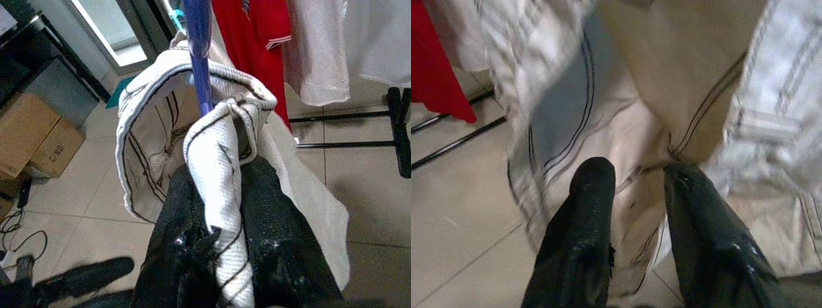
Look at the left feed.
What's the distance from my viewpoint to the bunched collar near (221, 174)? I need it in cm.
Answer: 6.1 cm
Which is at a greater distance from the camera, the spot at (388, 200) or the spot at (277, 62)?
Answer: The spot at (388, 200)
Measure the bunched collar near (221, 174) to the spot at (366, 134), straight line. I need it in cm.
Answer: 107.9 cm
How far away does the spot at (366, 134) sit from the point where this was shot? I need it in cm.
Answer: 95.8 cm
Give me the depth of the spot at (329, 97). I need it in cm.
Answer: 75.7 cm
